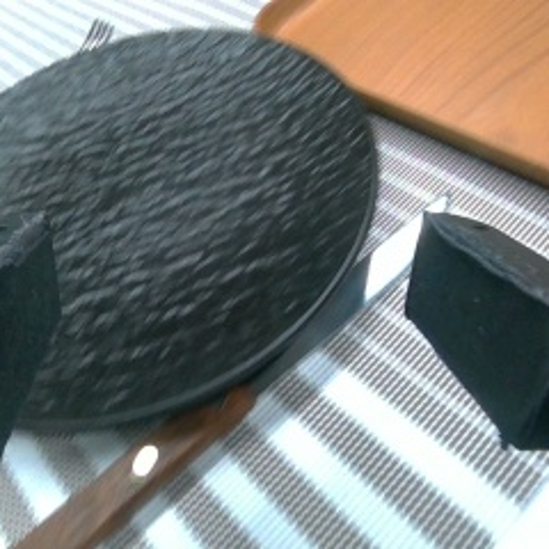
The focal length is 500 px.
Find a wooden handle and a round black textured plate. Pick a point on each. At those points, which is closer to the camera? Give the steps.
Wooden handle: at (99, 508), depth ~ 14.1 cm
Round black textured plate: at (181, 142), depth ~ 22.4 cm
Depths: 14.1 < 22.4
Answer: wooden handle
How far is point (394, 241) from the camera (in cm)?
18.3
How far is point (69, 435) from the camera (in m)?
0.169
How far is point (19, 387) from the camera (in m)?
0.088
